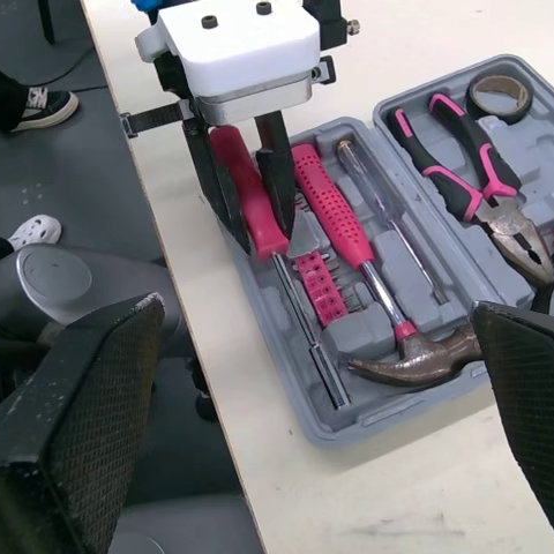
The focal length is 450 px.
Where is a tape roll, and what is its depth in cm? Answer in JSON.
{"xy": [507, 85], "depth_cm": 31.9}
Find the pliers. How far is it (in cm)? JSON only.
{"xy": [494, 207], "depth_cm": 27.4}
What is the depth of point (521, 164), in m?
0.285
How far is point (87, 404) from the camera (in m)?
0.064
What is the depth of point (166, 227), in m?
0.321
